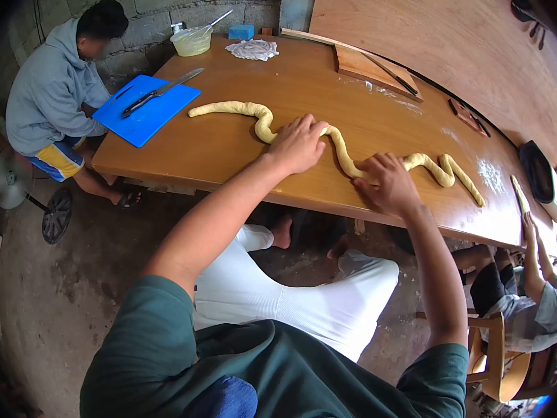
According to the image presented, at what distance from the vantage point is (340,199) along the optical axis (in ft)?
1.377

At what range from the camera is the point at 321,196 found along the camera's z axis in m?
0.417

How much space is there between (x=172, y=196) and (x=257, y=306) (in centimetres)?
104.4

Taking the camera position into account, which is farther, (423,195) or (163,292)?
(423,195)

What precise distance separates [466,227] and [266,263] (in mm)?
973

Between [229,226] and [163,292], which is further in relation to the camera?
[229,226]

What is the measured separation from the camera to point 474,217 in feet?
1.468

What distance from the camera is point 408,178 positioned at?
1.201 feet

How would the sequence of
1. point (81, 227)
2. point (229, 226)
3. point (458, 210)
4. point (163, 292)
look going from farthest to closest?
point (81, 227) → point (458, 210) → point (229, 226) → point (163, 292)

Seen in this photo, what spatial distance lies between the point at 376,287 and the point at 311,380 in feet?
1.349

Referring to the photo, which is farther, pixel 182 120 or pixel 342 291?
pixel 342 291

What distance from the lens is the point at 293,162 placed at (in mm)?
386

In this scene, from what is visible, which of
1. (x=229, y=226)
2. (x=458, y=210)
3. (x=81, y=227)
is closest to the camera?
(x=229, y=226)

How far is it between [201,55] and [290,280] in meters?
1.154

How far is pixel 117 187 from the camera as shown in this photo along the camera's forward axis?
1.203 metres

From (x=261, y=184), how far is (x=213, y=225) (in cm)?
10.7

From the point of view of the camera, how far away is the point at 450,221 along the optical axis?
0.435 meters

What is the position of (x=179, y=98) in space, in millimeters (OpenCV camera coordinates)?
(-272, -304, 489)

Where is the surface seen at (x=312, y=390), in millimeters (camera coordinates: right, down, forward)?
(45, 233, 200)

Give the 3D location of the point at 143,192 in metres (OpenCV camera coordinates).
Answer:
(-0.909, -0.114, 1.235)

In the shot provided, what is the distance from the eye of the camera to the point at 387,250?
48.17 inches

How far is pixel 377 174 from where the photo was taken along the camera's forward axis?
0.386 m

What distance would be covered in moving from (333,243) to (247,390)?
0.992m
